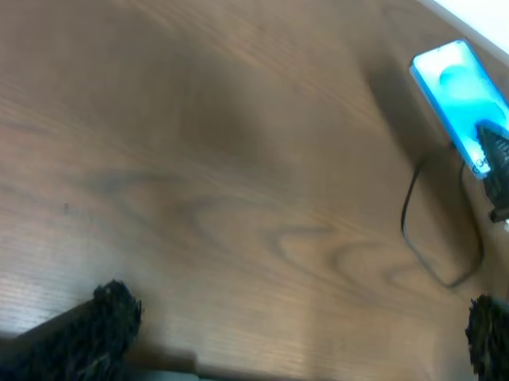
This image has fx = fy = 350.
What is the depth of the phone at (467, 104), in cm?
38.9
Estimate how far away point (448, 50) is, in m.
0.391
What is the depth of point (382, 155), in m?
0.559
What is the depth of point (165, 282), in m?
0.382
